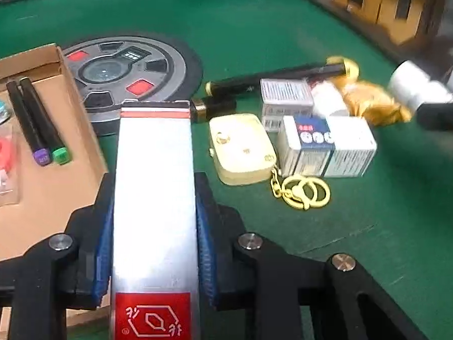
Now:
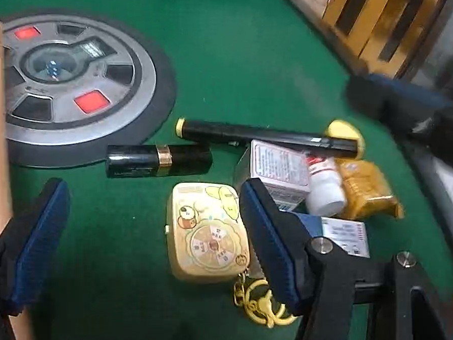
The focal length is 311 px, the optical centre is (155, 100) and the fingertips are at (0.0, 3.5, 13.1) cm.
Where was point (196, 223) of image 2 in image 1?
[230, 139]
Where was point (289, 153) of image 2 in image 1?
[292, 82]
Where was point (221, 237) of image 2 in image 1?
[252, 145]
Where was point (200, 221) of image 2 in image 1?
[233, 137]
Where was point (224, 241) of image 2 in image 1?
[254, 147]
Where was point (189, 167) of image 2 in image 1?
[221, 111]
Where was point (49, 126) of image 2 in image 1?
[112, 108]
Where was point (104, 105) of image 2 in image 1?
[150, 87]
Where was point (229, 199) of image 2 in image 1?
[253, 121]
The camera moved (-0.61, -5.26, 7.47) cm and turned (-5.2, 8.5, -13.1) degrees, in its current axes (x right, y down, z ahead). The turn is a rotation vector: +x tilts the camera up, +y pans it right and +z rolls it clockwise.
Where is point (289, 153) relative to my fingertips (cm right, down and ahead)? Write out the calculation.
Same point in image 1: (292, 82)
Lens distortion: significant, but it mostly cancels in the depth
Without the rotation = (292, 82) rotated by (5.2, -8.5, 13.1) degrees = (244, 80)
Disparity in y = 80 - 153 = -73 px
Pixels from centre = 80 - 100 = -20 px
Depth = (focal length · move down - pixels from centre · move ahead) / disparity = (311 · (-5.26) - (-20) · 7.47) / (-73) = (-1635.86 - (-149.4)) / (-73) = -1486.46 / (-73) = 20.4 cm
Right of the camera ≈ 9.5 cm
Down from the camera ≈ 3.8 cm
Offset = (right, down, depth) - fingertips = (9.5, 3.8, 20.4) - (0.0, 3.5, 13.1) = (9.5, 0.3, 7.3) cm
Between the fingers? no
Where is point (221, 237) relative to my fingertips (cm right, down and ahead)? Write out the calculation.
Same point in image 1: (252, 145)
Lens distortion: too large to triangulate
Depth by eye ≈ 16.0 cm
Right of the camera ≈ 3.8 cm
Down from the camera ≈ 7.7 cm
Offset = (right, down, depth) - fingertips = (3.8, 7.7, 16.0) - (0.0, 3.5, 13.1) = (3.8, 4.2, 2.9) cm
Between the fingers? no
